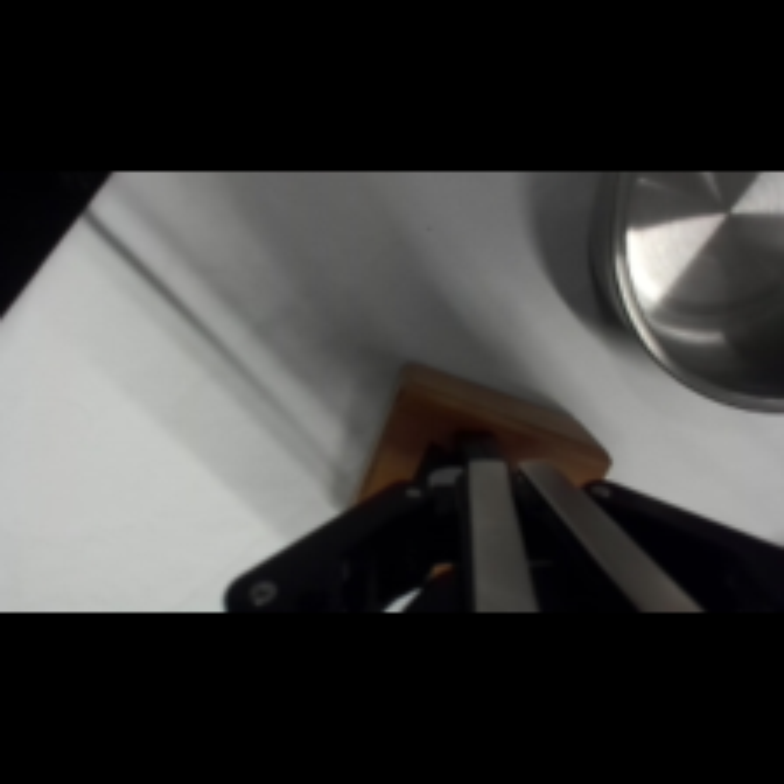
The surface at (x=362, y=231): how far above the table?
0.0 centimeters.
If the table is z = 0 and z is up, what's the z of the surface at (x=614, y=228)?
4.8 centimeters.
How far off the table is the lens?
19.0 centimeters.
